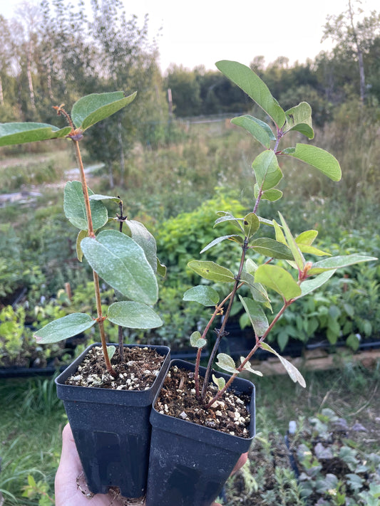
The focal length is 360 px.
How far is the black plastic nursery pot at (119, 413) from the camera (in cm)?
26.7
